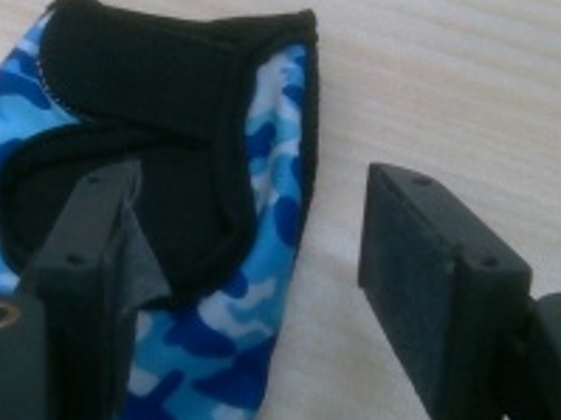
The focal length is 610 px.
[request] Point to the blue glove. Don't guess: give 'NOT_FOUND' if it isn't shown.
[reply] (164,381)
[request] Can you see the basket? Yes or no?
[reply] No.
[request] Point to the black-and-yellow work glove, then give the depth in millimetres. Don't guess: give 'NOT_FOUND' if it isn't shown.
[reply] NOT_FOUND
